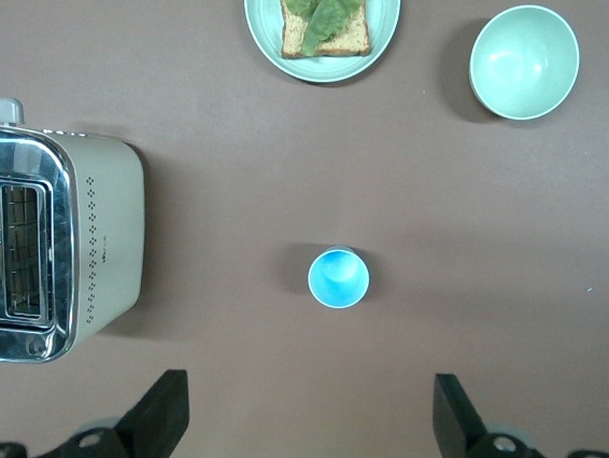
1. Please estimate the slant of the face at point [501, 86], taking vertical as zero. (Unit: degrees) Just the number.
82
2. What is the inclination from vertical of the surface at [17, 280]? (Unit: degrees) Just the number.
55
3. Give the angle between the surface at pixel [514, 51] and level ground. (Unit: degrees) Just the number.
12
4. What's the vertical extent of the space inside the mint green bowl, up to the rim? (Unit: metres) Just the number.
0.033
